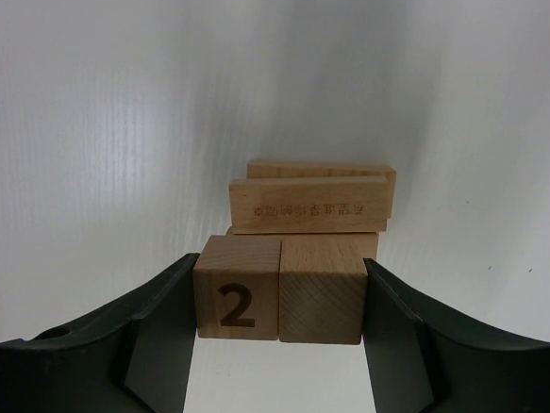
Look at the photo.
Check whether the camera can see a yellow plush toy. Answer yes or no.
no

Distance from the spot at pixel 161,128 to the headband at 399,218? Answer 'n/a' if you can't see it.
n/a

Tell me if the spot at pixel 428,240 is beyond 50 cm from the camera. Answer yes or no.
no

